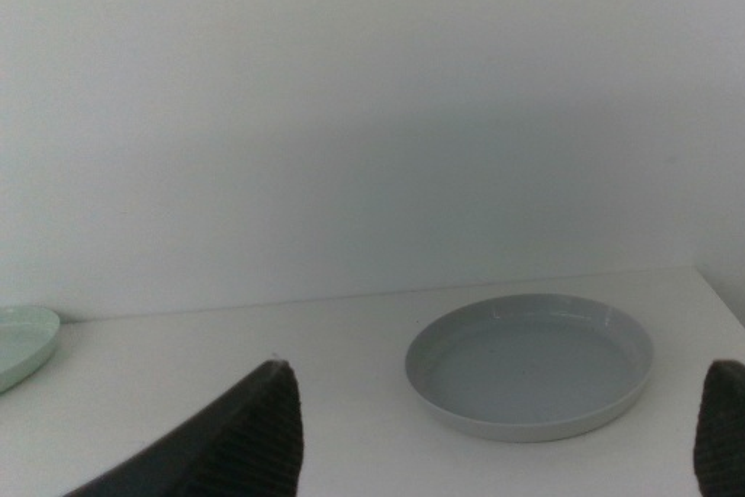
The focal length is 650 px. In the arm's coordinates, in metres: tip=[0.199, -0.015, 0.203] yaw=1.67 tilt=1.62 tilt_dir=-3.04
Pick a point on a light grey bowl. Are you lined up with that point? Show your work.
Light grey bowl: at (530, 362)
Spot straight below the gripper: below the picture
Error right in the picture ≈ 0.024 m
Error up in the picture ≈ 0.356 m
Picture right, in the arm's axes = (cos(yaw), sin(yaw)) = (cos(1.67), sin(1.67)) = (-0.099, 0.995)
Picture up, in the arm's axes = (-sin(yaw), cos(yaw)) = (-0.995, -0.099)
Move = error right · picture right + error up · picture up = 0.024 · (-0.099, 0.995) + 0.356 · (-0.995, -0.099) = (-0.357, -0.011) m
Goal = tip + move = (0.199, -0.015) + (-0.357, -0.011) = (-0.158, -0.026) m
Length of the move = √((-0.357)² + (-0.011)²) = 0.357 m
Lined up (within 0.02 m)? 0.357 ≥ 0.02, so no
